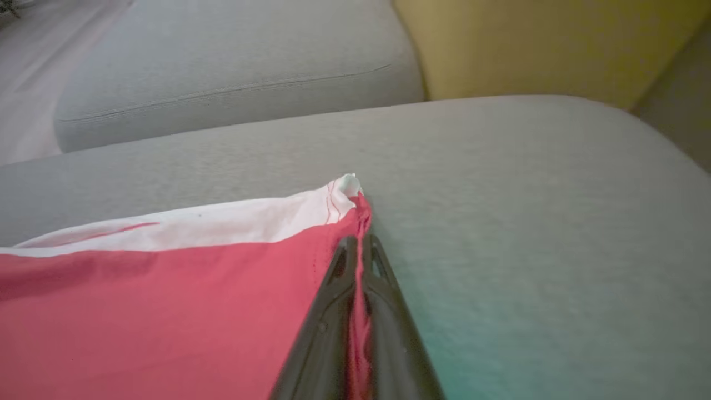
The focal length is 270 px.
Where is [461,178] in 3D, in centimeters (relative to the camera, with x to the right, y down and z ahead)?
(7.2, -3.0, 18.5)

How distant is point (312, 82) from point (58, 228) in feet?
0.962

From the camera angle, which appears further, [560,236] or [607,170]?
[607,170]

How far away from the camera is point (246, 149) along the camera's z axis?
0.736ft

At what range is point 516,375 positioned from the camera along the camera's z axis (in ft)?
0.386

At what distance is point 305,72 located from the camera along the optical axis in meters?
0.353

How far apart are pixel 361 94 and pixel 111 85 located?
1.157 feet

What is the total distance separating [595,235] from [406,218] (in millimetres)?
107

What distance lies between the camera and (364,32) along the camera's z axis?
382 millimetres

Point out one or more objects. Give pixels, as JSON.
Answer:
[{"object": "shorts", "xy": [167, 311]}]

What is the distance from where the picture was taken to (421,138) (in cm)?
21.7

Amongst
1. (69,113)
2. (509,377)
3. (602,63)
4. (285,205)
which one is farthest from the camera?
(69,113)

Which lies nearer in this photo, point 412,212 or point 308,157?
point 412,212

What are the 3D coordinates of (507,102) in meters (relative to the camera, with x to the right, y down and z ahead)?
(0.136, -0.108, 0.243)

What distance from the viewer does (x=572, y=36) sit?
10.60 inches

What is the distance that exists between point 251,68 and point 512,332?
405mm

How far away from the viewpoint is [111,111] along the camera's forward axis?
1.174 ft

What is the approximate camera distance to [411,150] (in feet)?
0.680
